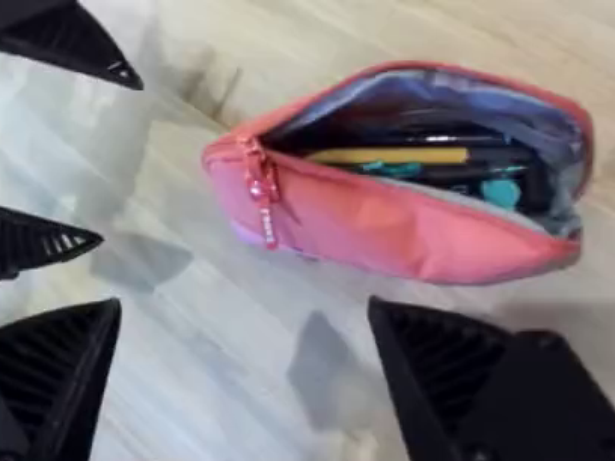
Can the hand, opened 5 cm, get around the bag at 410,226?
No.
